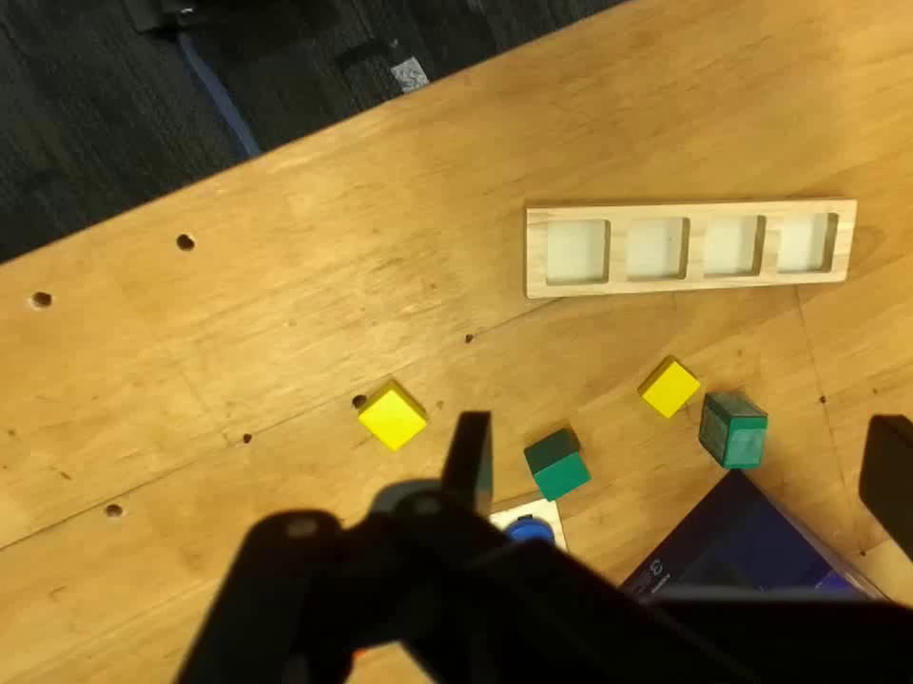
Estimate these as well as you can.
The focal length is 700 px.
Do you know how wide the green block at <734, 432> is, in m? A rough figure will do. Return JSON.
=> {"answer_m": 0.04}
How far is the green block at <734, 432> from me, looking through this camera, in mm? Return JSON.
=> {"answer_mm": 444}
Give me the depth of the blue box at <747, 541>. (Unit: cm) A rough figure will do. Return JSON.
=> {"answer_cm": 45}
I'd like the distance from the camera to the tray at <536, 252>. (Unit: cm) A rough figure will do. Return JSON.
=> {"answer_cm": 41}
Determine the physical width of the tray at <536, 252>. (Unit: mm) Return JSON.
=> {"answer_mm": 54}
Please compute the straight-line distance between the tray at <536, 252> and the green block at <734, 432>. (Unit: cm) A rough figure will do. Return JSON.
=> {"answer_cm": 17}
